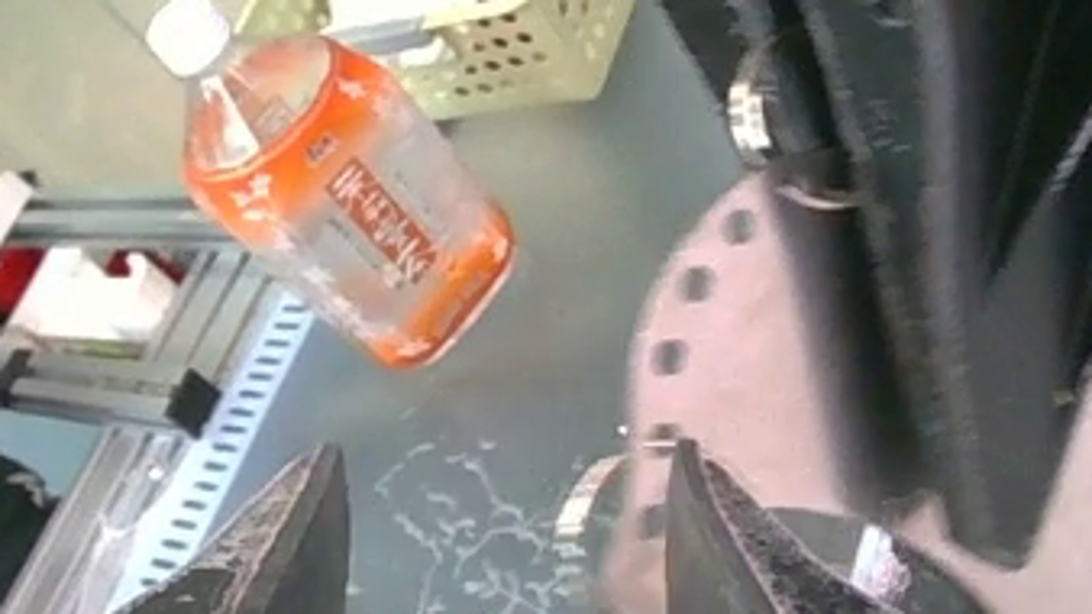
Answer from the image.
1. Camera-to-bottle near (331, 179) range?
Roughly 589 millimeters.
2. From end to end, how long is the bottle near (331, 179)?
Roughly 197 millimeters.
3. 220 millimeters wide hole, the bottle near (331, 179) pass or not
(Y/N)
Y.
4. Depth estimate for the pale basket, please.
Roughly 699 millimeters.
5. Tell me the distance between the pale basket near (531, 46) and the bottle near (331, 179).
Roughly 159 millimeters.
